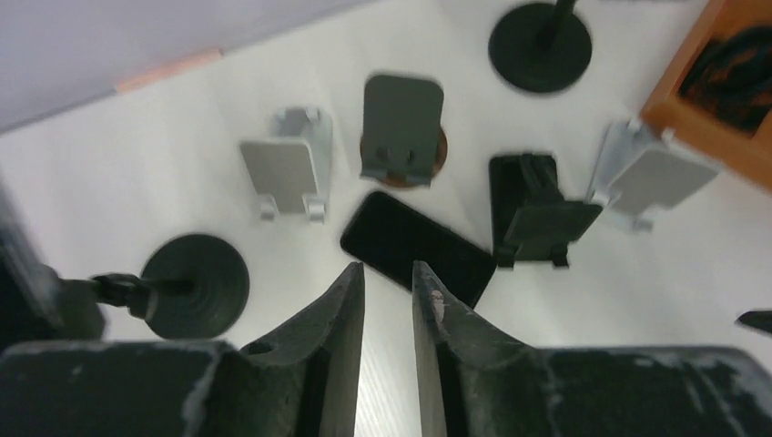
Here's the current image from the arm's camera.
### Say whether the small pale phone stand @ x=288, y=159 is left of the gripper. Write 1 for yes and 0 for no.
1

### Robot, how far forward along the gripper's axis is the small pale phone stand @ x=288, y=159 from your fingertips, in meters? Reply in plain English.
Ignoring sideways offset, the small pale phone stand @ x=288, y=159 is ahead of the fingertips along the gripper's pointing direction by 0.181 m.

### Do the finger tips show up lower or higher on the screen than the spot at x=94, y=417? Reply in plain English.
In the photo, the finger tips appear higher than the spot at x=94, y=417.

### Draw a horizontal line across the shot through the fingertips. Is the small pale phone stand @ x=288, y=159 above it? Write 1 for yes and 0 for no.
1.

